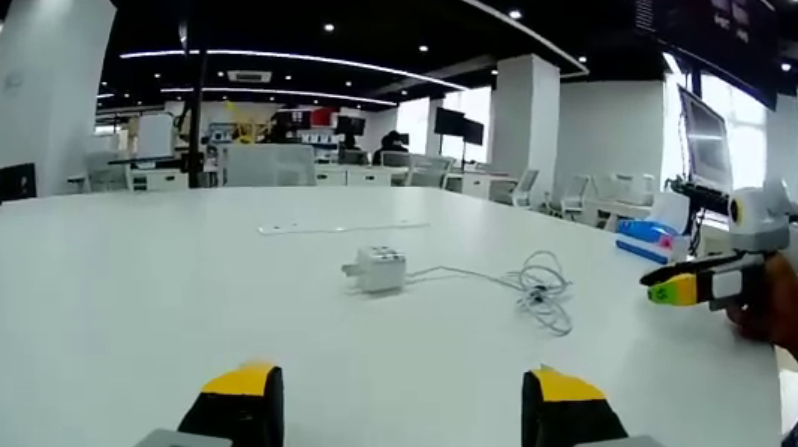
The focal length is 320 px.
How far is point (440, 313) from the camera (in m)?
0.254
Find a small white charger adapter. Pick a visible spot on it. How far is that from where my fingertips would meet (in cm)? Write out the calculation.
Where the fingertips would meet: at (388, 342), depth ≈ 12.4 cm
Small white charger adapter: at (378, 268), depth ≈ 27.8 cm
Forward = object depth - fingertip depth = 27.8 - 12.4 = 15.4 cm
Right of the fingertips ≈ -1.2 cm
Down from the fingertips ≈ -0.8 cm
Straight-line distance = sqrt(forward^2 + right^2 + down^2) = sqrt(15.4^2 + (-1.2)^2 + (-0.8)^2) = 15.5 cm
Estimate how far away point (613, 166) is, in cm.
399.5
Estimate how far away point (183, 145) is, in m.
2.694
